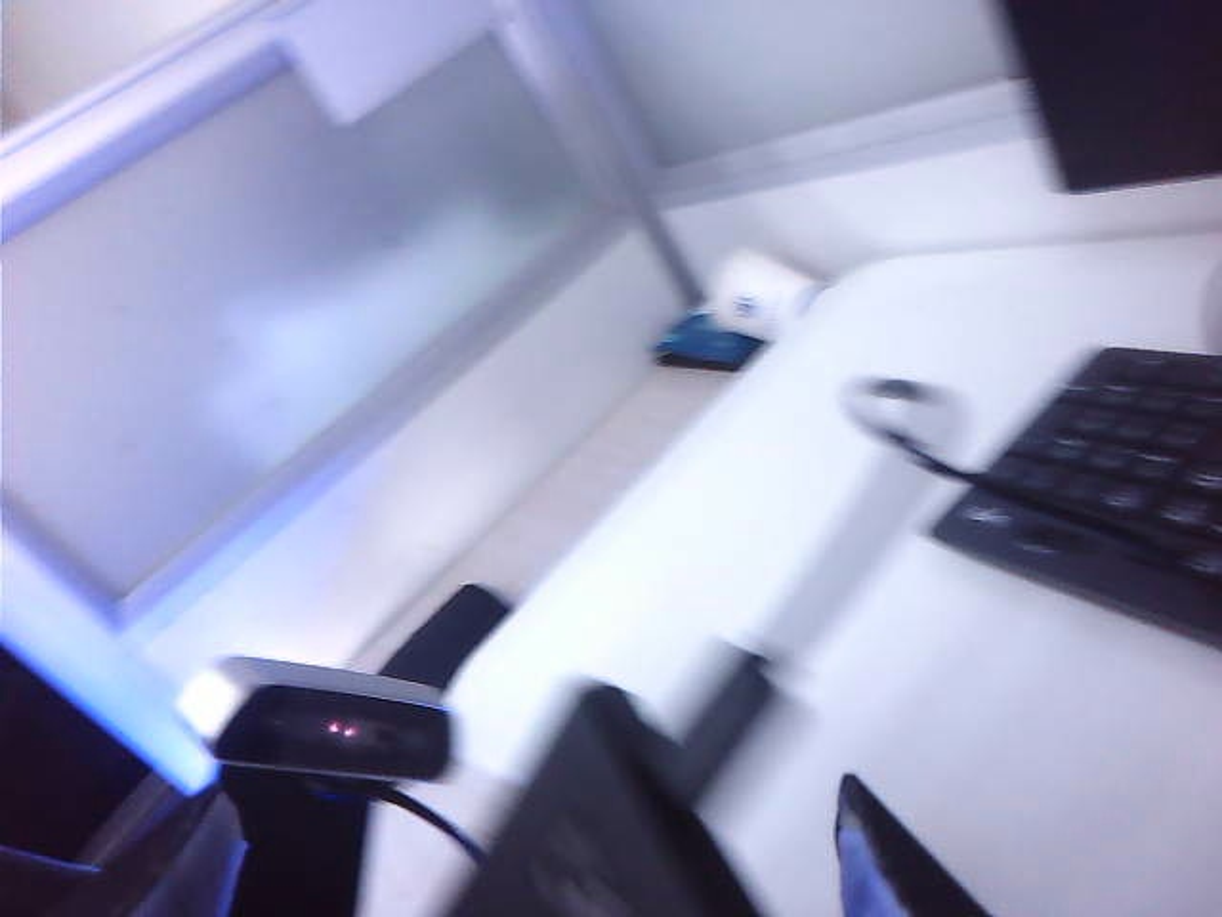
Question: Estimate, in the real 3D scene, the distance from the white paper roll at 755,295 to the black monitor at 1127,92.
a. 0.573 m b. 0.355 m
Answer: b

